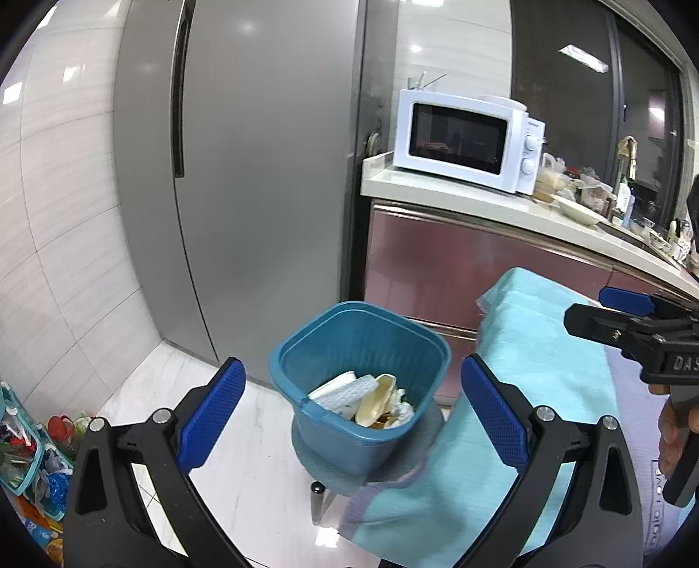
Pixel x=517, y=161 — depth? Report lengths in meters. Close to 0.584 meters.
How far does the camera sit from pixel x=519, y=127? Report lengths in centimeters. Around 53.1 centimeters.
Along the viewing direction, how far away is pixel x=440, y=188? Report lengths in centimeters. Maybe 58.4 centimeters.
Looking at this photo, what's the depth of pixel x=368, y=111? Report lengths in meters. 0.570 meters.
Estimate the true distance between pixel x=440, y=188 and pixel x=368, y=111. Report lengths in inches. roughly 10.4 inches
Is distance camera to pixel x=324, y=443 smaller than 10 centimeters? No.
